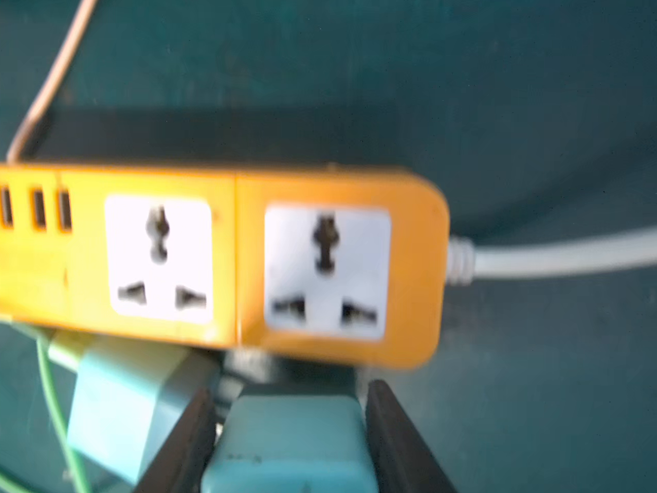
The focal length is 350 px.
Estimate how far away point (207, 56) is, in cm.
12.5
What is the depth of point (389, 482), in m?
0.073
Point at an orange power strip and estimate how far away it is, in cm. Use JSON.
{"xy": [296, 263], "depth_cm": 9.8}
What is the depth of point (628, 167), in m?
0.107
